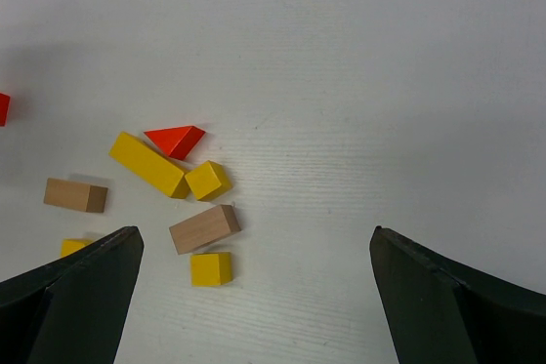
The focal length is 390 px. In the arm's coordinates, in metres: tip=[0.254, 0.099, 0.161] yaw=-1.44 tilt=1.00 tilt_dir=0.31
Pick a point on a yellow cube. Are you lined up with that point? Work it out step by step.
Yellow cube: pixel (212, 270)
Spot straight below the gripper: (314, 230)
Offset right in the picture ≈ -0.077 m
Offset up in the picture ≈ -0.030 m
Picture right, in the arm's axes = (cos(yaw), sin(yaw)) = (cos(-1.44), sin(-1.44)) = (0.130, -0.991)
Picture up, in the arm's axes = (-sin(yaw), cos(yaw)) = (0.991, 0.130)
Move = offset right · picture right + offset up · picture up = -0.077 · (0.130, -0.991) + (-0.030) · (0.991, 0.130) = (-0.040, 0.072) m
Target = tip + move = (0.254, 0.099) + (-0.040, 0.072) = (0.214, 0.171) m
Distance to move = √((-0.040)² + 0.072²) = 0.082 m
Lined up (within 0.02 m)? 0.082 ≥ 0.02, so no
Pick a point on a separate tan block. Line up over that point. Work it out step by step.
Separate tan block: pixel (66, 193)
Spot straight below the gripper: (314, 230)
Offset right in the picture ≈ -0.220 m
Offset up in the picture ≈ 0.035 m
Picture right, in the arm's axes = (cos(yaw), sin(yaw)) = (cos(-1.44), sin(-1.44)) = (0.130, -0.991)
Picture up, in the arm's axes = (-sin(yaw), cos(yaw)) = (0.991, 0.130)
Move = offset right · picture right + offset up · picture up = -0.220 · (0.130, -0.991) + 0.035 · (0.991, 0.130) = (0.006, 0.223) m
Target = tip + move = (0.254, 0.099) + (0.006, 0.223) = (0.260, 0.322) m
Distance to move = √(0.006² + 0.223²) = 0.223 m
Lined up already (within 0.02 m)? 0.223 ≥ 0.02, so no
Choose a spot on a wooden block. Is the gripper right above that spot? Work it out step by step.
Wooden block: pixel (216, 222)
Spot straight below the gripper: (314, 230)
Offset right in the picture ≈ -0.073 m
Offset up in the picture ≈ 0.007 m
Picture right, in the arm's axes = (cos(yaw), sin(yaw)) = (cos(-1.44), sin(-1.44)) = (0.130, -0.991)
Picture up, in the arm's axes = (-sin(yaw), cos(yaw)) = (0.991, 0.130)
Move = offset right · picture right + offset up · picture up = -0.073 · (0.130, -0.991) + 0.007 · (0.991, 0.130) = (-0.003, 0.073) m
Target = tip + move = (0.254, 0.099) + (-0.003, 0.073) = (0.251, 0.172) m
Distance to move = √((-0.003)² + 0.073²) = 0.073 m
Lined up (within 0.02 m)? 0.073 ≥ 0.02, so no
